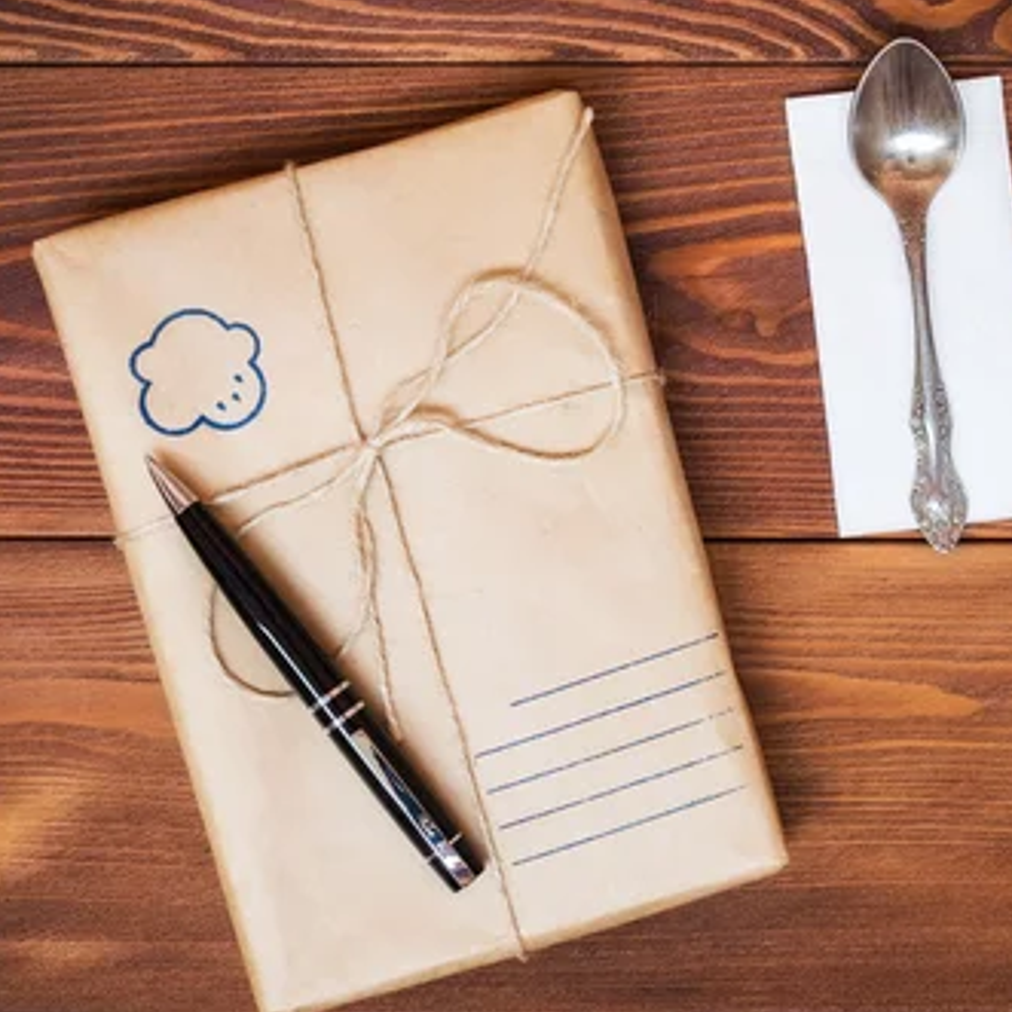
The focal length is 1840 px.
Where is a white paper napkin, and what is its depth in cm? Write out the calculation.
Location: (888, 322)
Edges: (851, 96), (973, 518)
Apparent span = sqrt((973 - 851)^2 + (518 - 96)^2) = 439 px
Real span: about 12.0 cm
Depth = focal length * real span / apparent span = 1840 * 12.0 / 439 = 50.3 cm
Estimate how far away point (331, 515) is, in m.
0.48
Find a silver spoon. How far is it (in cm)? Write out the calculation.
Location: (909, 184)
Edges: (903, 38), (940, 551)
Apparent span = sqrt((940 - 903)^2 + (551 - 38)^2) = 514 px
Real span: about 13.8 cm
Depth = focal length * real span / apparent span = 1840 * 13.8 / 514 = 49.4 cm
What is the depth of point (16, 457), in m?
0.51
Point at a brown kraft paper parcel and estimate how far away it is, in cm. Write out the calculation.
Location: (423, 542)
Edges: (313, 166), (533, 946)
Apparent span = sqrt((533 - 313)^2 + (946 - 166)^2) = 810 px
Real span: about 21.0 cm
Depth = focal length * real span / apparent span = 1840 * 21.0 / 810 = 47.7 cm
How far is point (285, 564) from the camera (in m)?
0.48
